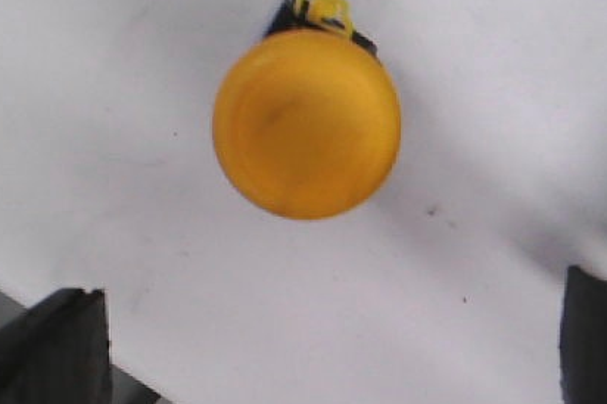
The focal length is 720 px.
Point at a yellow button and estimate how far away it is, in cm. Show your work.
Pixel: (308, 117)
Endpoints: (222, 83), (391, 167)
Apparent size = √((391 - 222)² + (167 - 83)²) = 189 px
Real size ≈ 3.8 cm
Depth = focal length · real size / apparent size = 720 · 3.8 / 189 = 14.5 cm
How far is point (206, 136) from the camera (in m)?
0.219
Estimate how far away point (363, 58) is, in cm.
14.3
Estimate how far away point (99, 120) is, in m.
0.216
